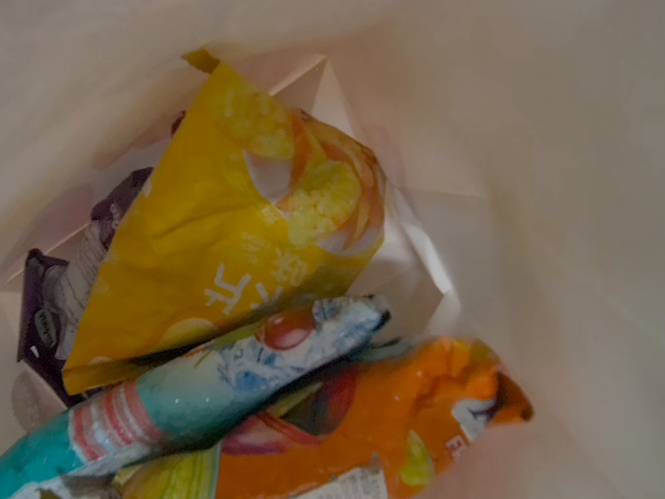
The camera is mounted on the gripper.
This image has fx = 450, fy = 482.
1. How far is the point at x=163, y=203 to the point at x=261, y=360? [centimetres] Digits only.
5.5
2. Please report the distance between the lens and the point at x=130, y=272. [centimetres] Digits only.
14.0
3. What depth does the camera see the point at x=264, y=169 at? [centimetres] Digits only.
14.4
